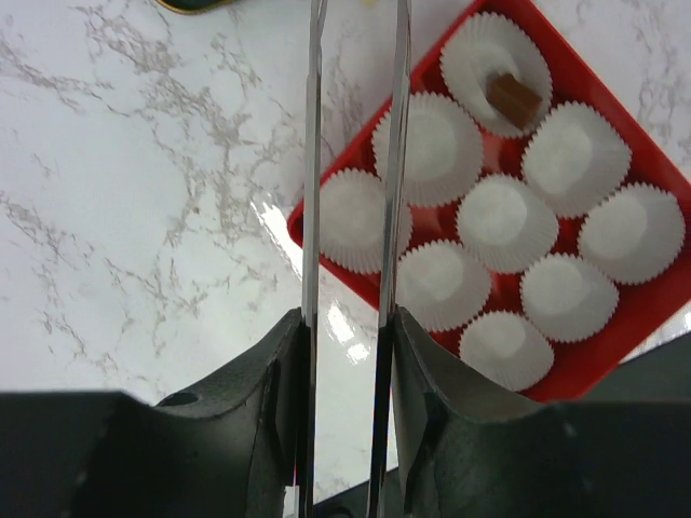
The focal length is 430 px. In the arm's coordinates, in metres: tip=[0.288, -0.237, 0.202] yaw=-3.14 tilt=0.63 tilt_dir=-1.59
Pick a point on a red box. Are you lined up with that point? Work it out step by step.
Red box: at (646, 304)
Spot straight below the gripper: (347, 233)
Error right in the image: about 0.225 m
Error up in the image: about -0.054 m
Image right, in the arm's axes = (cos(yaw), sin(yaw)) = (cos(-3.14), sin(-3.14)) = (-1.000, -0.002)
Image up, in the arm's axes = (-sin(yaw), cos(yaw)) = (0.002, -1.000)
Move = error right * image right + error up * image up = 0.225 * (-1.000, -0.002) + (-0.054) * (0.002, -1.000) = (-0.225, 0.054) m
Goal = tip + move = (0.288, -0.237) + (-0.225, 0.054) = (0.063, -0.183) m
Distance to move = sqrt((-0.225)^2 + 0.054^2) = 0.231 m
Lined up (within 0.02 m)? 0.231 >= 0.02, so no
